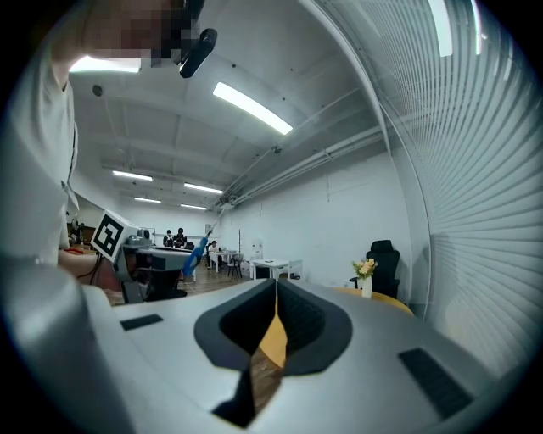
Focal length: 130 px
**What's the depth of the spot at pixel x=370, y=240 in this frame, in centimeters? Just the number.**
186

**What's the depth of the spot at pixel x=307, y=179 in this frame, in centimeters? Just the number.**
305

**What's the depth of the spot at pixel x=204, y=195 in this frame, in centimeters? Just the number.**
573

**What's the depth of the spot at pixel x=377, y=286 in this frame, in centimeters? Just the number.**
143

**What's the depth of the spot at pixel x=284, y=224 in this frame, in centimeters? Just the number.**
345

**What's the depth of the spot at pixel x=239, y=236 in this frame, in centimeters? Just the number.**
515

